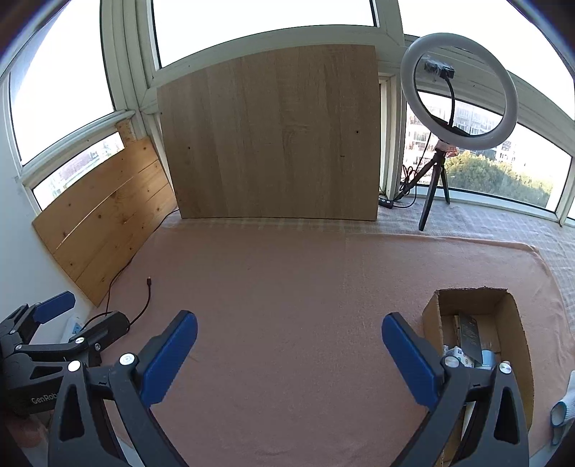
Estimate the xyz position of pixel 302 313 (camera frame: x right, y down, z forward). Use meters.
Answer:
(0.023, 0.104, 0.349)

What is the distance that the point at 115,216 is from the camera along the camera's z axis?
456mm

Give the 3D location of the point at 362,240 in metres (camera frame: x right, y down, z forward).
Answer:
(0.157, -0.018, 0.455)

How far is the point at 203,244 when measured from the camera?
514 millimetres

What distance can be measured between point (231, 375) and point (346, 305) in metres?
0.21

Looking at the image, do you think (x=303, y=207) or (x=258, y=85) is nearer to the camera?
(x=258, y=85)

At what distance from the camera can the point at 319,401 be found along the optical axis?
0.24m

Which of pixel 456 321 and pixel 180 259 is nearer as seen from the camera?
pixel 456 321

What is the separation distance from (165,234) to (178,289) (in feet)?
0.80

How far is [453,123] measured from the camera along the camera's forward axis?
31.4cm

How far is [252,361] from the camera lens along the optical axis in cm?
29.5

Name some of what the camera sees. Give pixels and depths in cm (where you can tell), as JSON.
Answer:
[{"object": "white patterned pack", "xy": [458, 353]}, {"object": "pink cloth", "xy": [287, 280], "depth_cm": 40.4}, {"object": "black card", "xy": [471, 336]}, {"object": "tripod", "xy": [440, 161], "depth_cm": 39.9}, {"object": "white glove", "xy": [564, 406]}, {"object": "open cardboard box", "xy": [512, 316]}]

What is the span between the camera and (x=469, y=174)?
0.49 metres

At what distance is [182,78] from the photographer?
38.8cm

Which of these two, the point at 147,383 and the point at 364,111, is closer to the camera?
the point at 147,383

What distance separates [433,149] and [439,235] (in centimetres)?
23.9

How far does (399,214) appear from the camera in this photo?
0.51m

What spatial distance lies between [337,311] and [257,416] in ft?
0.67
